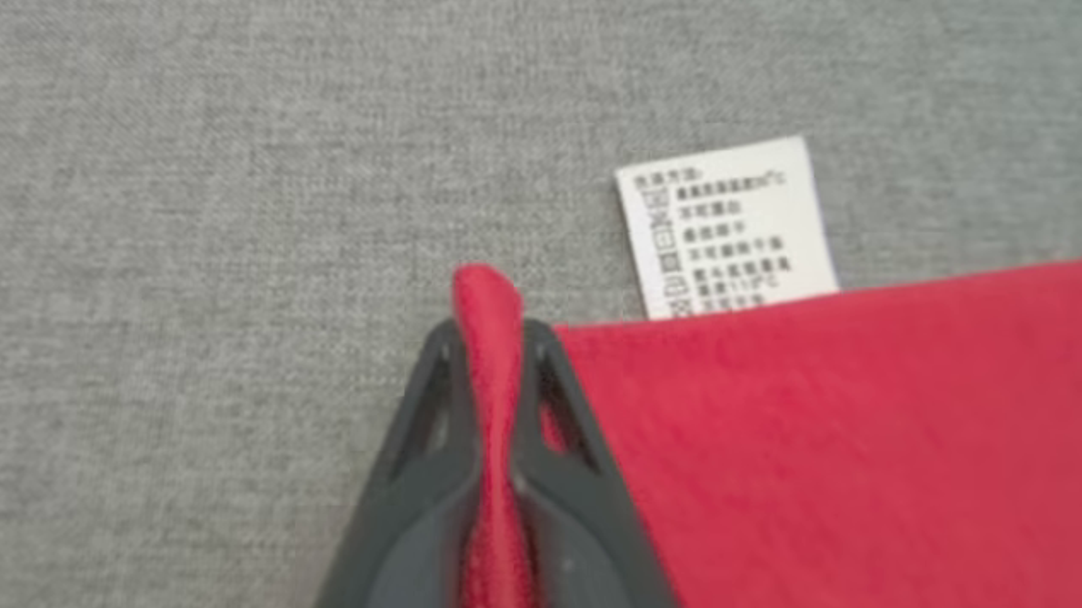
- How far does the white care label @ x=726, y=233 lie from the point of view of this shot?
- 11.4 centimeters
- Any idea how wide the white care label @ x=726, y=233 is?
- 2.7 centimeters
